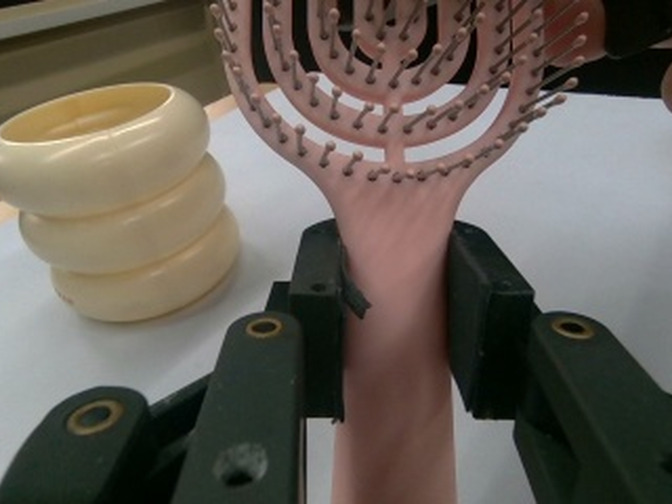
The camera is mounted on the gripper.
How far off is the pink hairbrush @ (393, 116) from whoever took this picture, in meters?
0.093m.

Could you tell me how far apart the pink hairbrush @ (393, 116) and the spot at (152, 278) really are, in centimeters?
16.8cm.

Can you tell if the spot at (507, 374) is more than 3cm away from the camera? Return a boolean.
True

